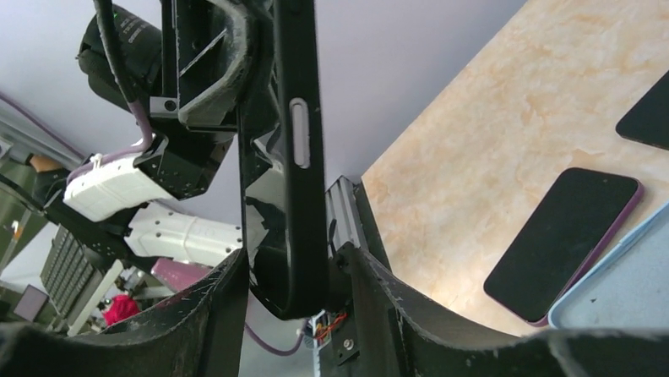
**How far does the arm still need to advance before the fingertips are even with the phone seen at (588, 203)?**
Approximately 4.9 inches

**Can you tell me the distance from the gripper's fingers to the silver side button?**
Approximately 2.7 inches

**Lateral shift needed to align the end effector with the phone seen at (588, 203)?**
Right: 9.7 inches

